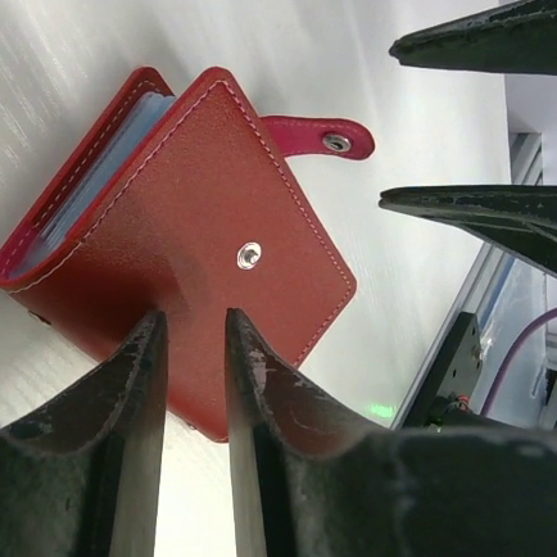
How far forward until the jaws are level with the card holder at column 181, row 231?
0.015 metres
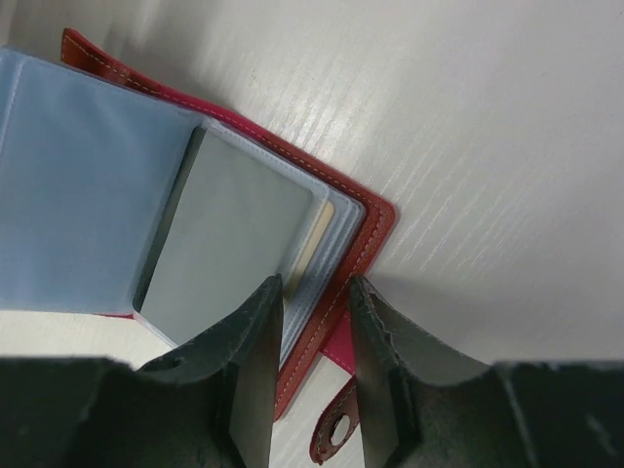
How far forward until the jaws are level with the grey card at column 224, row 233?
0.020 metres
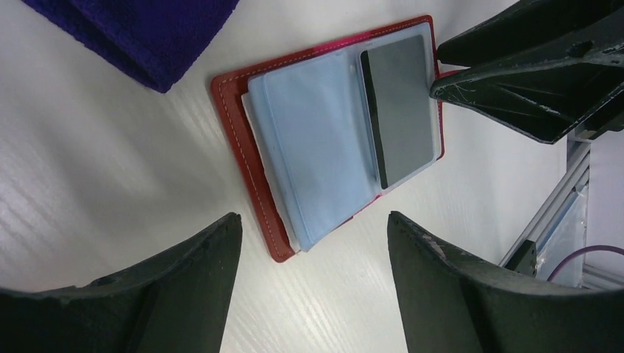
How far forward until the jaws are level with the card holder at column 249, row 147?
0.030 metres
